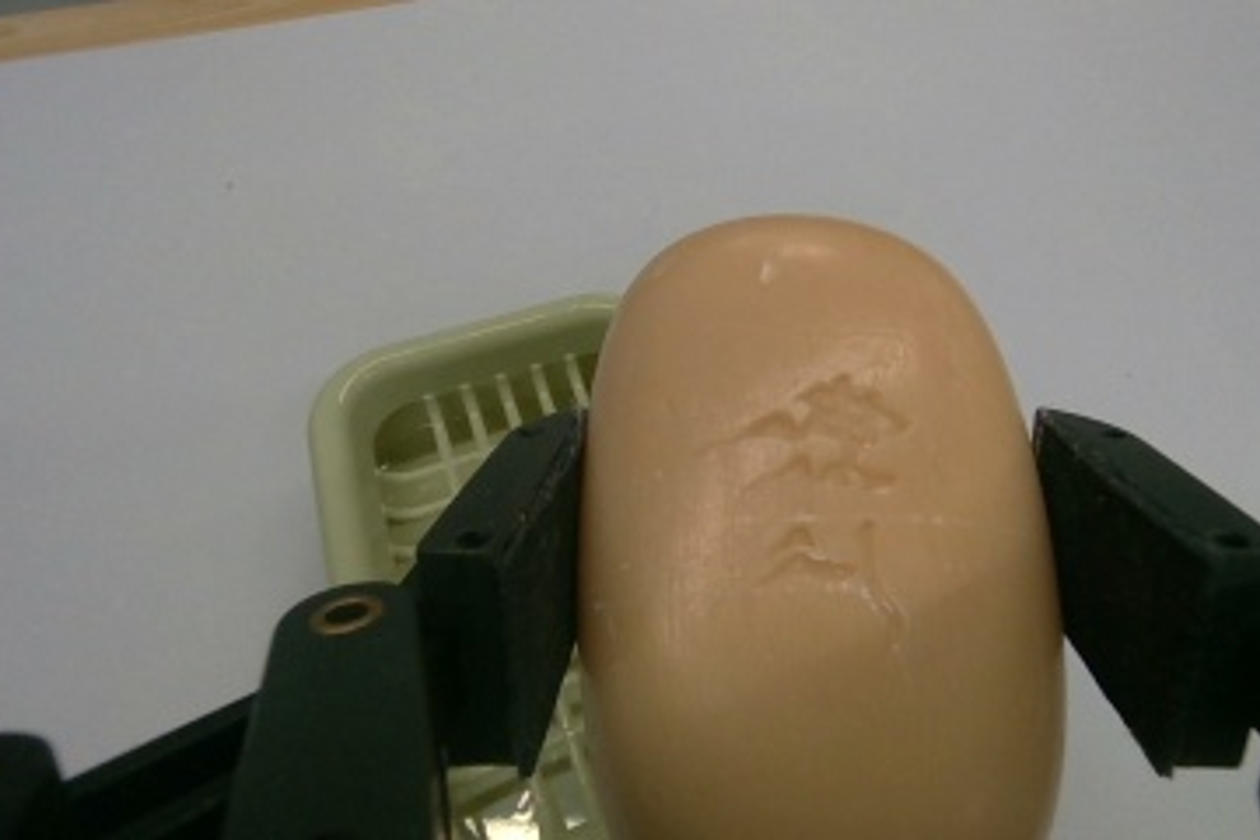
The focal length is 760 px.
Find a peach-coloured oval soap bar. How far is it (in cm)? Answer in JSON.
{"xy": [820, 628], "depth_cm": 7.3}
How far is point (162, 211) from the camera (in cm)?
23.5
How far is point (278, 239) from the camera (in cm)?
23.2
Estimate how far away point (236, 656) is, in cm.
16.7
